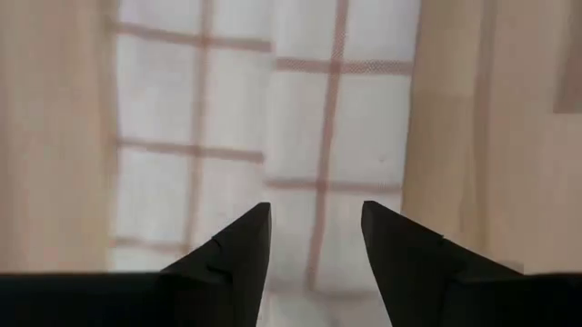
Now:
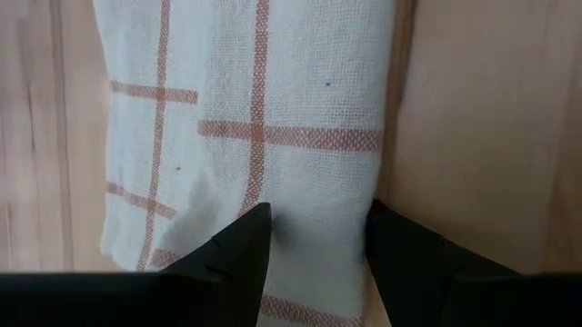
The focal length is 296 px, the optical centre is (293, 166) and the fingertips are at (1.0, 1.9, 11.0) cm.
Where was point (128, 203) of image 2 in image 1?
[147, 253]
